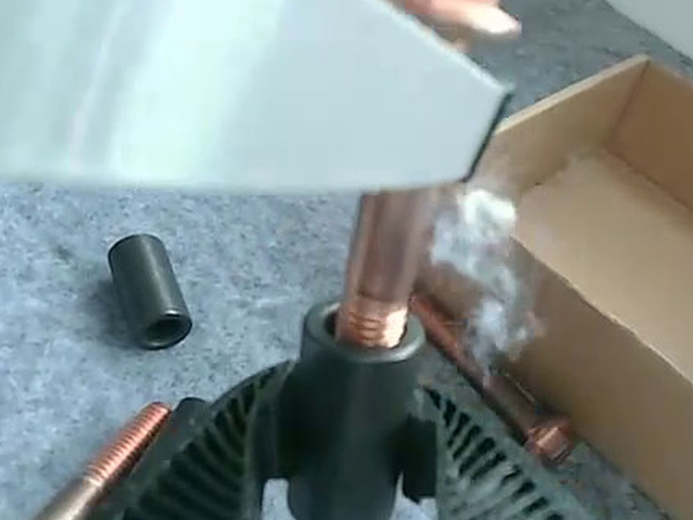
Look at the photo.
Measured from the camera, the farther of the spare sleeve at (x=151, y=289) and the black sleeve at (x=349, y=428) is the spare sleeve.
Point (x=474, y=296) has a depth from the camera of 242 mm.
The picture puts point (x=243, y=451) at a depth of 101 mm.
